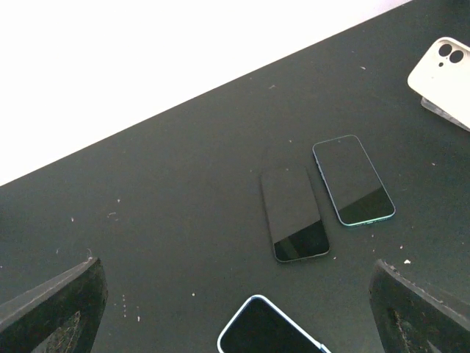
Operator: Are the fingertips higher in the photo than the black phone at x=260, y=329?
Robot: yes
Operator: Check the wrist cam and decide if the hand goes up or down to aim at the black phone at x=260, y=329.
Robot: down
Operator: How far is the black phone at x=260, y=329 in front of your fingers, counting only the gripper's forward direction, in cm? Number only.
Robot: 14.0
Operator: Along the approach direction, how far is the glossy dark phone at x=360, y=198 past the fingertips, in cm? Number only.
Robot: 26.4
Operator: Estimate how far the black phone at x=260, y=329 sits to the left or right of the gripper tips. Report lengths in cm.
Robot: 2.4 right
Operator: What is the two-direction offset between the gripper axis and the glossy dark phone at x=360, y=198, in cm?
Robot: 16.2 right / 11.7 down
